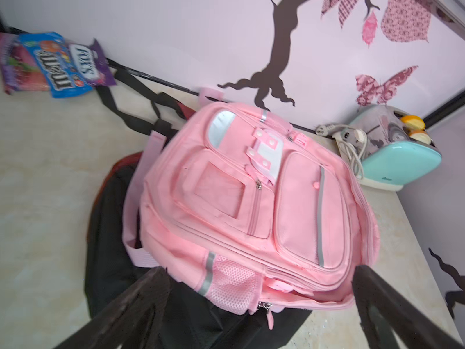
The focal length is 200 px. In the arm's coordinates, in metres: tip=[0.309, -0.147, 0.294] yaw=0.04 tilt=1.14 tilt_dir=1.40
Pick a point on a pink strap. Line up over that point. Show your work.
Pink strap: pixel (142, 259)
Where the gripper would land: (189, 303)
Gap right in the picture: about -0.067 m
Gap up in the picture: about 0.042 m
Picture right, in the arm's axes = (cos(yaw), sin(yaw)) = (cos(0.04), sin(0.04)) = (0.999, 0.040)
Picture up, in the arm's axes = (-sin(yaw), cos(yaw)) = (-0.040, 0.999)
Move = gap right * picture right + gap up * picture up = -0.067 * (0.999, 0.040) + 0.042 * (-0.040, 0.999) = (-0.069, 0.039) m
Target = tip + move = (0.309, -0.147) + (-0.069, 0.039) = (0.240, -0.108) m
Distance to move = sqrt((-0.069)^2 + 0.039^2) = 0.079 m
Lined up before the move (within 0.02 m)? 0.079 >= 0.02, so no
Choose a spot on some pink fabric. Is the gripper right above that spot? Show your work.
Pink fabric: pixel (208, 208)
Where the gripper would land: (189, 303)
Gap right in the picture: about -0.003 m
Gap up in the picture: about 0.098 m
Picture right, in the arm's axes = (cos(yaw), sin(yaw)) = (cos(0.04), sin(0.04)) = (0.999, 0.040)
Picture up, in the arm's axes = (-sin(yaw), cos(yaw)) = (-0.040, 0.999)
Move = gap right * picture right + gap up * picture up = -0.003 * (0.999, 0.040) + 0.098 * (-0.040, 0.999) = (-0.007, 0.098) m
Target = tip + move = (0.309, -0.147) + (-0.007, 0.098) = (0.302, -0.049) m
Distance to move = sqrt((-0.007)^2 + 0.098^2) = 0.098 m
Lined up (within 0.02 m)? 0.098 >= 0.02, so no
